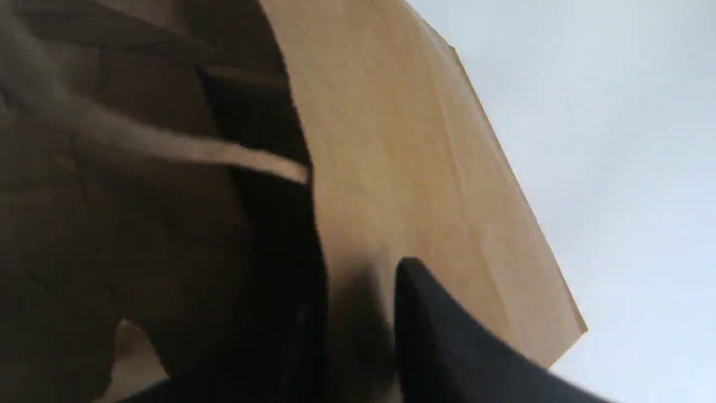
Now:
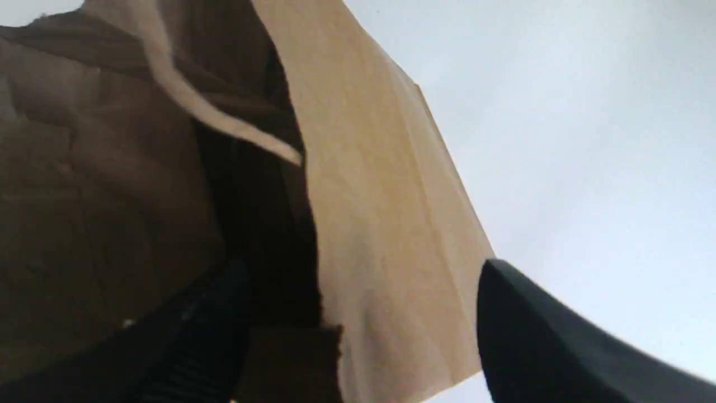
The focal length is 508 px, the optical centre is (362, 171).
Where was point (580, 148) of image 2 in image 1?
[645, 123]
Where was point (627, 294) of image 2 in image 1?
[694, 289]
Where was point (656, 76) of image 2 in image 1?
out of view
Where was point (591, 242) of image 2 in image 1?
[655, 229]
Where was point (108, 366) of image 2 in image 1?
on the gripper
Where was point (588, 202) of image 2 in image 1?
[652, 184]
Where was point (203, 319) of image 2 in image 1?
on the gripper
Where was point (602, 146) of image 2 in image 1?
[671, 120]
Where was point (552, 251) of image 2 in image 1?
[609, 238]
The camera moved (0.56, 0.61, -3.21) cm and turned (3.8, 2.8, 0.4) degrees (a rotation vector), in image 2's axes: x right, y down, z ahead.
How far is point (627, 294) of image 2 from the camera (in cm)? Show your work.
Match in image 1: (694, 289)
Lens distortion: small
Without the rotation = (694, 289) rotated by (-3.8, -2.8, -0.4) degrees = (666, 319)
Parallax in x = 666 − 627 = 39 px
Pixels from centre = 666 − 362 = 304 px
Depth = (focal length × move right − pixels from centre × move ahead) / parallax = (508 × 0.56 − 304 × (-3.21)) / 39 = (284.48 − (-975.84)) / 39 = 1260.32 / 39 = 32.3 cm
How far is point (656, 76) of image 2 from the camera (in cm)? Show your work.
Match in image 1: out of view, so can't triangulate
Depth ≈ 34.6 cm
